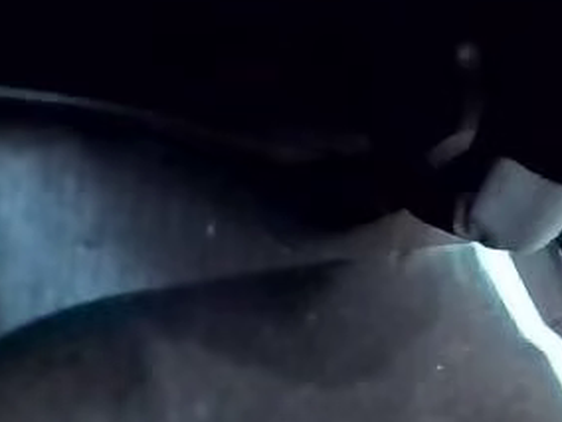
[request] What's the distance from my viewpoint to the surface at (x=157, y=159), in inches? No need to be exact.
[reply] Close to 4 in.
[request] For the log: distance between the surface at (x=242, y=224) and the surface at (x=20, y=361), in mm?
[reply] Approximately 38 mm.
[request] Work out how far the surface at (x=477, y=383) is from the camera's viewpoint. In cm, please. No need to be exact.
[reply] 11 cm, roughly.
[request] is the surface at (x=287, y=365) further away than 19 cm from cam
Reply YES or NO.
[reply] NO.
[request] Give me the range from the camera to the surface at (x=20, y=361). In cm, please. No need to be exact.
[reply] I'd say 8 cm.
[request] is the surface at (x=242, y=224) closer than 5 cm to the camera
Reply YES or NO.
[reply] NO.
